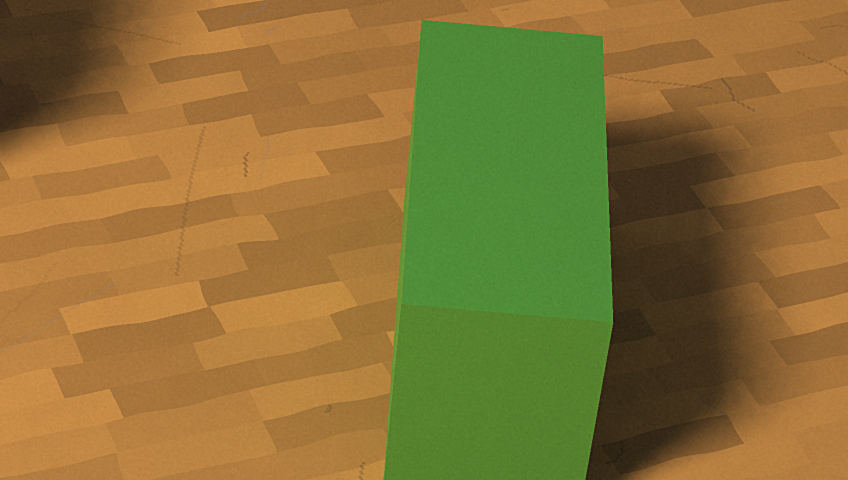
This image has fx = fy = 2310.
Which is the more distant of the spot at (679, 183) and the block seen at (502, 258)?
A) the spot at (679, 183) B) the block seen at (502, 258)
A) the spot at (679, 183)
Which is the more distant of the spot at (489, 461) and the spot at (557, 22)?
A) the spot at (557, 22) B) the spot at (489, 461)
A) the spot at (557, 22)
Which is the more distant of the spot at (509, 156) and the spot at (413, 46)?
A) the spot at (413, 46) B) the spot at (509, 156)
A) the spot at (413, 46)
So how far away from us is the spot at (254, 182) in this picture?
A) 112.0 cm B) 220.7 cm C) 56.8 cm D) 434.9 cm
C) 56.8 cm
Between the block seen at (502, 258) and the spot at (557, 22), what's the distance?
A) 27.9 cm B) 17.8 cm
B) 17.8 cm
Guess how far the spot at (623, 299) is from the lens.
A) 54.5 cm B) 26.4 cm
A) 54.5 cm
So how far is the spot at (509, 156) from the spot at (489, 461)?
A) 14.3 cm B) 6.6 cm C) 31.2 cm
B) 6.6 cm
